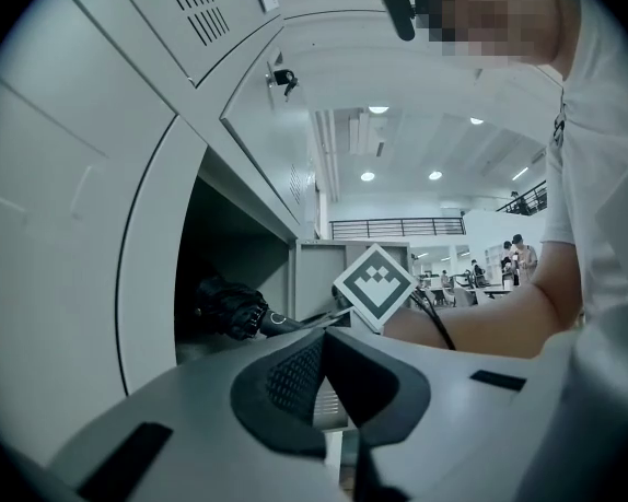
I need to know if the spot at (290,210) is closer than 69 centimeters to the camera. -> yep
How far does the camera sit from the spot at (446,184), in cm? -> approximately 495.0 centimeters
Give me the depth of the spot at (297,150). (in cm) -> approximately 33.1 centimeters
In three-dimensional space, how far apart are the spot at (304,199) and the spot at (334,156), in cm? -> approximately 497.3 centimeters
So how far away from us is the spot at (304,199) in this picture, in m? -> approximately 0.395 meters
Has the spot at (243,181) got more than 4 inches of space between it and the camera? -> yep
